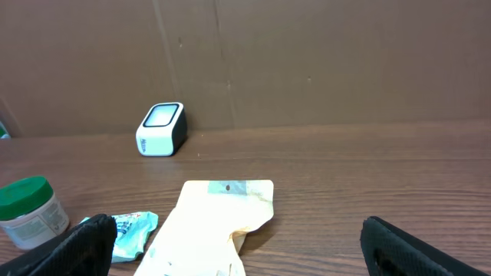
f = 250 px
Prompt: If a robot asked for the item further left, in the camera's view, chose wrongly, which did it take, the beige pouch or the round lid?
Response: The beige pouch.

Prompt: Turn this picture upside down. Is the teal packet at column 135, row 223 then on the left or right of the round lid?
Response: Left.

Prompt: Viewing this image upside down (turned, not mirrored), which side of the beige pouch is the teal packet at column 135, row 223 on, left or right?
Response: Right.

